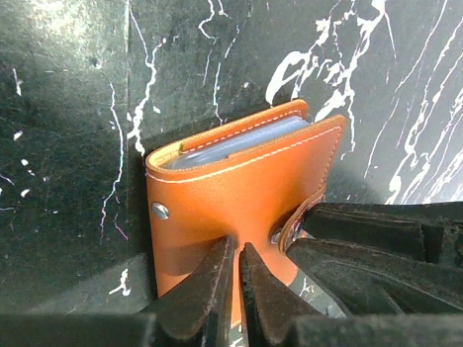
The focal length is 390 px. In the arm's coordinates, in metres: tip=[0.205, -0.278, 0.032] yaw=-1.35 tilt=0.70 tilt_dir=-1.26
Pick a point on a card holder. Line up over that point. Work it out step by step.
Card holder: at (227, 190)
Where the gripper would land: (207, 220)
Offset right in the picture ≈ -0.002 m
Offset up in the picture ≈ 0.031 m
Picture right, in the arm's axes = (cos(yaw), sin(yaw)) = (cos(-1.35), sin(-1.35)) = (0.219, -0.976)
Picture up, in the arm's axes = (-sin(yaw), cos(yaw)) = (0.976, 0.219)
Move = offset right × picture right + offset up × picture up = -0.002 × (0.219, -0.976) + 0.031 × (0.976, 0.219) = (0.030, 0.009) m
New position = tip + move = (0.205, -0.278) + (0.030, 0.009) = (0.235, -0.269) m
Distance to move = √(0.030² + 0.009²) = 0.031 m
Lined up before moving (within 0.02 m)? 0.031 ≥ 0.02, so no
